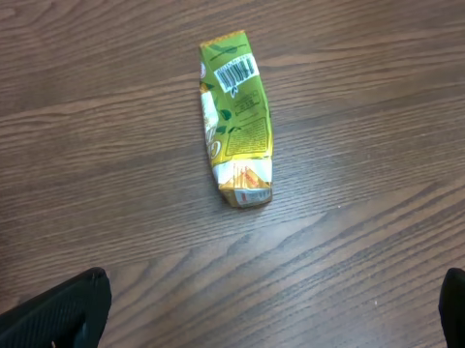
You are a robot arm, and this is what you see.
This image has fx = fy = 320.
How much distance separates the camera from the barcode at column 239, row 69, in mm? Close to 239 millimetres.
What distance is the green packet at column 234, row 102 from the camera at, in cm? 24.0 centimetres or so.
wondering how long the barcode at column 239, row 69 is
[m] I make the barcode at column 239, row 69 about 0.032 metres.
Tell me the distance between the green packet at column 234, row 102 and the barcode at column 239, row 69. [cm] It comes to 2.6 centimetres.
